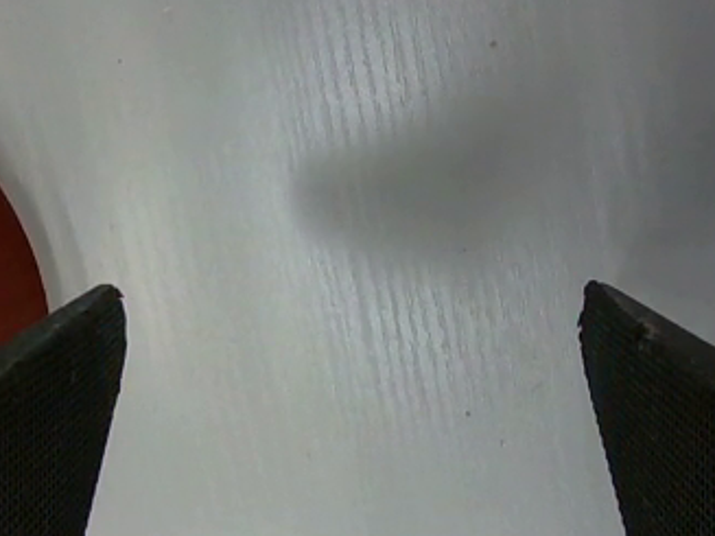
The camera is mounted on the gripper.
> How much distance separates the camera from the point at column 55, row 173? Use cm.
20.2 centimeters
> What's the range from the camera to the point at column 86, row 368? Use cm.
13.1 centimeters
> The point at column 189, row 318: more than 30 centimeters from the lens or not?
no
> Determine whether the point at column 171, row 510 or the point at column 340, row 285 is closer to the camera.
the point at column 340, row 285
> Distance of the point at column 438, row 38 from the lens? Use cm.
15.7 centimeters
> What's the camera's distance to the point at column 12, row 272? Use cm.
20.7 centimeters
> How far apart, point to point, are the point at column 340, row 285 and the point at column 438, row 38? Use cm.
5.6 centimeters
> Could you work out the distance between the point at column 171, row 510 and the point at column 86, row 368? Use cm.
10.4 centimeters
